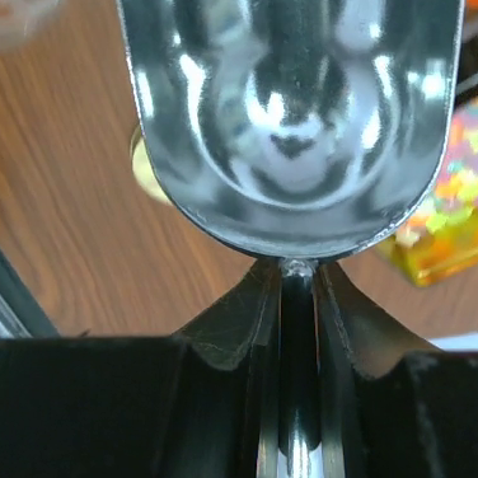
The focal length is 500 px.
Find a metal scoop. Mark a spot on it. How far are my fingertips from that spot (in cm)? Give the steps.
Where the fingertips would meet: at (299, 253), depth ≈ 14.9 cm
Metal scoop: at (291, 8), depth ≈ 8.6 cm
Ahead = object depth - fingertip depth = 8.6 - 14.9 = -6.3 cm
Right of the fingertips ≈ -0.1 cm
Down from the fingertips ≈ -5.0 cm
Total distance = √(ahead² + right² + down²) = √((-6.3)² + (-0.1)² + (-5.0)²) = 8.0 cm
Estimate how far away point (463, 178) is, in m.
0.366
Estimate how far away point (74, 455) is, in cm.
3.0
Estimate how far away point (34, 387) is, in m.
0.032
